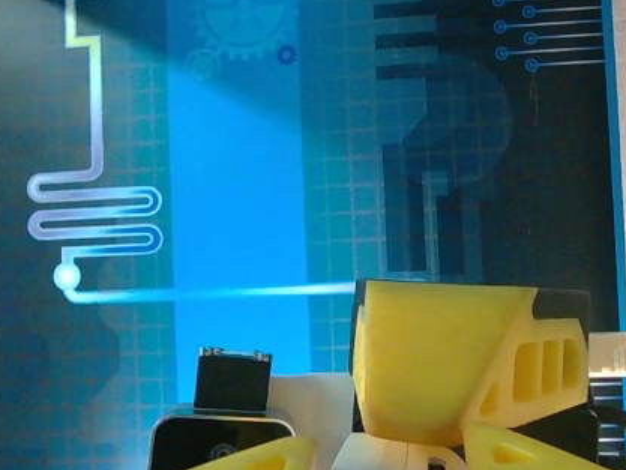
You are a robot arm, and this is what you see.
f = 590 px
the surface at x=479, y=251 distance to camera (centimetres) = 76.8
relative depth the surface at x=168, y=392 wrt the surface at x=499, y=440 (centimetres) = 75.7
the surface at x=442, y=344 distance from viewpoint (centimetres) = 9.7
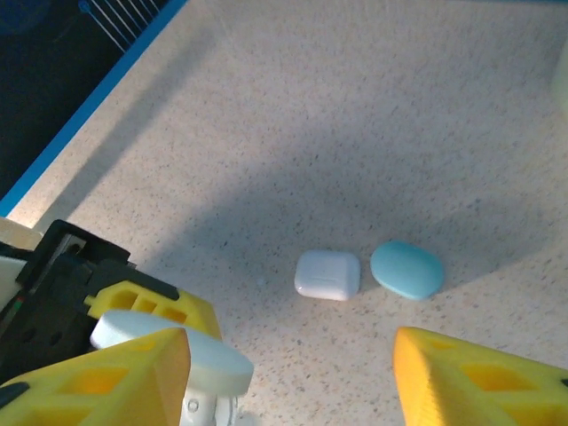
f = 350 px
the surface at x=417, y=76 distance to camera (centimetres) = 39.6
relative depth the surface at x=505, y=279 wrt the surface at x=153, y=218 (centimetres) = -16.1
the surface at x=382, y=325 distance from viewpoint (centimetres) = 29.7
